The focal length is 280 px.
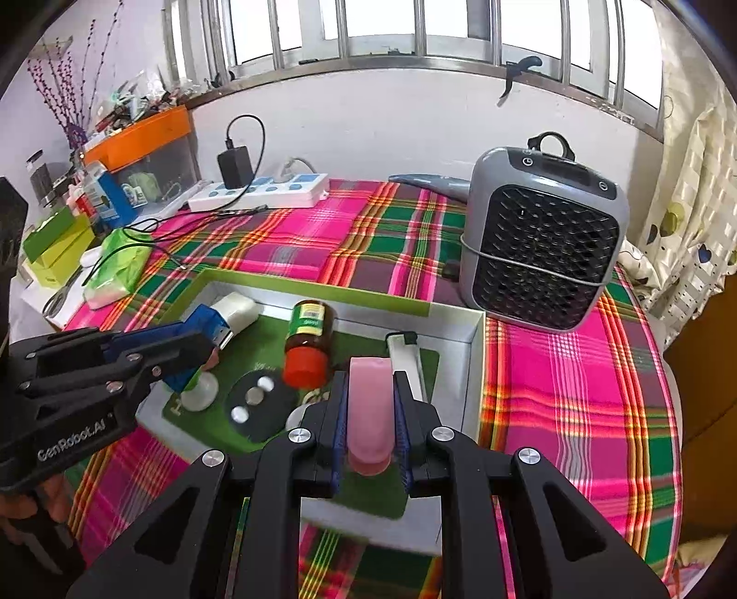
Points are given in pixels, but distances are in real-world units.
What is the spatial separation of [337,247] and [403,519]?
0.839 ft

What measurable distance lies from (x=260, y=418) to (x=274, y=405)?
12mm

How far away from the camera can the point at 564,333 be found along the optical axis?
19.2 cm

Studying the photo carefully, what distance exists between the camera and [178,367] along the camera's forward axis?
0.113 m

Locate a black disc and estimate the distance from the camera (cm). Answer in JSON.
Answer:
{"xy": [258, 406], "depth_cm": 15.6}

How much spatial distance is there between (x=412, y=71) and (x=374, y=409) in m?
0.530

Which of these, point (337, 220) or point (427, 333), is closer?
point (427, 333)

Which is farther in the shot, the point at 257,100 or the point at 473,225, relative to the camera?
the point at 257,100

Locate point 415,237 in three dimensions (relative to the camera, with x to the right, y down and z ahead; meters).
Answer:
(0.053, -0.079, 0.302)

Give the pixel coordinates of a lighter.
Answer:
(405, 364)

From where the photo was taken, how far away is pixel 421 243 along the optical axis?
294mm

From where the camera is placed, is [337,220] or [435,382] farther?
[337,220]

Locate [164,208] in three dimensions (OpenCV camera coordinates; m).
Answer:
(-0.449, -0.224, 0.480)

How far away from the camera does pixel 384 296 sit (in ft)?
0.624

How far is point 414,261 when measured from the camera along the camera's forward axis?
0.270 metres

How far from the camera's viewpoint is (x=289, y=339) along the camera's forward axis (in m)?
0.177

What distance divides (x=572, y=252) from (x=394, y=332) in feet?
0.436

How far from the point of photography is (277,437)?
7.6 centimetres

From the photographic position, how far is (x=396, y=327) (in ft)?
0.677

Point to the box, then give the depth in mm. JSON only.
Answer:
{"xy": [318, 288], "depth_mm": 203}
